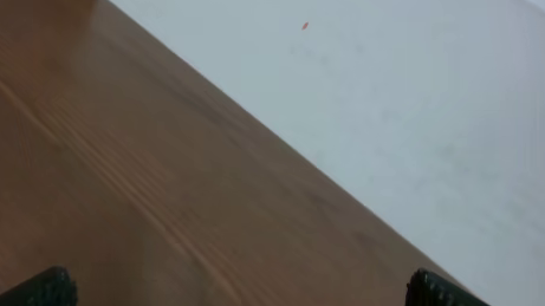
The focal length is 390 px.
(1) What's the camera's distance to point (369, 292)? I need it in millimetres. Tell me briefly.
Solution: Point (369, 292) is at a depth of 450mm.
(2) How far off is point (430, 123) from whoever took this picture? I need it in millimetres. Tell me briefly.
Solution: Point (430, 123) lies at roughly 570mm from the camera.
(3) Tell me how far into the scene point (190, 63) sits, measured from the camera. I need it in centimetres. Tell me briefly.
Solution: Point (190, 63) appears at a camera distance of 64.8cm.
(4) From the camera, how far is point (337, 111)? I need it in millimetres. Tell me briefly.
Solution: In camera coordinates, point (337, 111) has a depth of 601mm.
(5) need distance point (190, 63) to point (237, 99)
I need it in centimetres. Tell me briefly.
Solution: The distance of point (190, 63) from point (237, 99) is about 10.2cm.
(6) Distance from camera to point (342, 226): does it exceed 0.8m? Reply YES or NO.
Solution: NO
